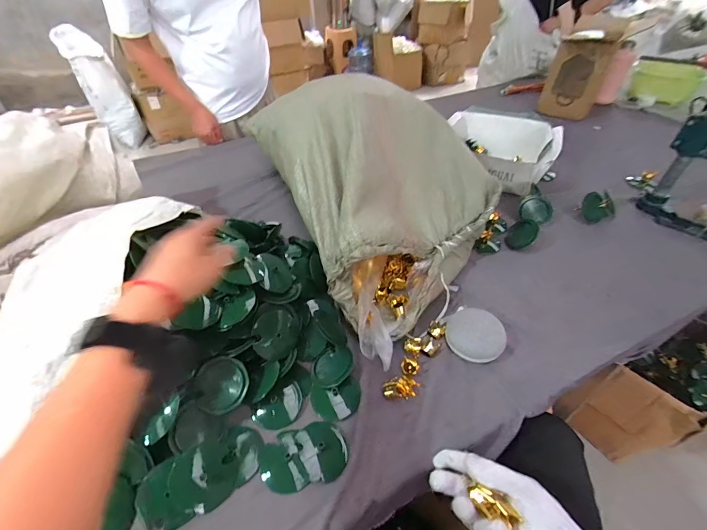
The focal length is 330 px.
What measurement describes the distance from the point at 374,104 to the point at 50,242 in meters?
0.629

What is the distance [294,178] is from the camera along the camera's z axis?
70.3cm

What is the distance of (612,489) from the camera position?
1032mm

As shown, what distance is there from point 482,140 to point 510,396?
2.861ft

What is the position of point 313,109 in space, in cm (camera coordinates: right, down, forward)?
(-8.8, -34.1, 72.2)

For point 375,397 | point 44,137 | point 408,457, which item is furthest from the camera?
point 44,137

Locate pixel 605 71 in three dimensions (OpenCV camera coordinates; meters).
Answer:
(0.895, -0.688, 1.165)

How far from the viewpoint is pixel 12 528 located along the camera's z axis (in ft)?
0.560

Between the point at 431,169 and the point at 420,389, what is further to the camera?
the point at 431,169

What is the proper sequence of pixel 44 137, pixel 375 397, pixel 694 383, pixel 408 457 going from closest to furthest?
pixel 408 457 → pixel 375 397 → pixel 44 137 → pixel 694 383

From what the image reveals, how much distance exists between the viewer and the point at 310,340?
1.857ft

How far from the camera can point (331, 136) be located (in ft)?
2.277

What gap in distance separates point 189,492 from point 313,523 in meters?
0.170

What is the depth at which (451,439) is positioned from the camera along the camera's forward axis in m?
0.468

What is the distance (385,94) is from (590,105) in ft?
3.531

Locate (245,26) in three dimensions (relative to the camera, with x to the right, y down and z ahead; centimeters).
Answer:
(-33.9, -75.1, 103.5)

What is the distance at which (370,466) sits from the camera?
44.3cm

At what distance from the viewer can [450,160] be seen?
0.721 metres

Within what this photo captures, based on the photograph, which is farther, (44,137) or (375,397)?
(44,137)

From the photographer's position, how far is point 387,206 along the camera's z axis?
639 mm

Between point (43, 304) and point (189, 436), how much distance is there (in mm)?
264

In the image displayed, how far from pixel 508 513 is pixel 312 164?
0.637 metres
